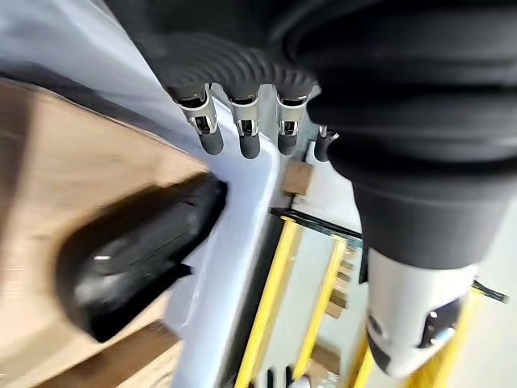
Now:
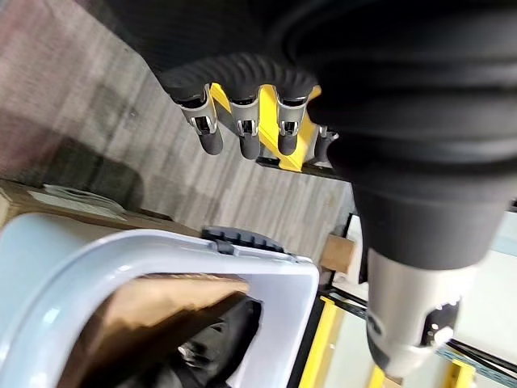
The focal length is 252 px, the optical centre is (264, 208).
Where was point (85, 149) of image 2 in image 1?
out of view
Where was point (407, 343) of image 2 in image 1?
on the gripper
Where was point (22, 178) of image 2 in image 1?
out of view
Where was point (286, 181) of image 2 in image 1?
hidden
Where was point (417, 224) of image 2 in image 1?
on the gripper
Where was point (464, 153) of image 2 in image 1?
on the gripper
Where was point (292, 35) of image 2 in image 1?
on the gripper
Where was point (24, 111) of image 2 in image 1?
out of view
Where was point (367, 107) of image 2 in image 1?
on the gripper
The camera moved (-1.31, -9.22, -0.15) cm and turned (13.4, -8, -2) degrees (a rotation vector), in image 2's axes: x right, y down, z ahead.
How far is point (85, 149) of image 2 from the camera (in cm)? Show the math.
In image 1: out of view, so can't triangulate
Depth by eye ≈ 49.1 cm
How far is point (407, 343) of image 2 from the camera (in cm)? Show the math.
In image 1: it moves with the camera, so can't triangulate
Depth by eye ≈ 7.7 cm
